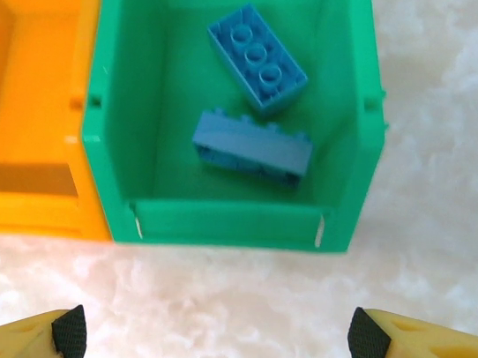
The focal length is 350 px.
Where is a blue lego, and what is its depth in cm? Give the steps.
Location: (272, 79)
Edges: (229, 15), (289, 105)
Apparent span = √((289 − 229)² + (105 − 15)²) = 108 px
Real span ≈ 6.7 cm
Distance from the camera = focal length × real span ÷ apparent span = 350 × 6.7 ÷ 108 = 21.7 cm
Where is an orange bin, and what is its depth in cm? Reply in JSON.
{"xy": [13, 41], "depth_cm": 25.6}
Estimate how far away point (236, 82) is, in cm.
22.8
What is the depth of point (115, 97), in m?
0.16
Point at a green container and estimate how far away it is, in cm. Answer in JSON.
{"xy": [158, 73], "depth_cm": 22.0}
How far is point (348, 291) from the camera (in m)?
0.20
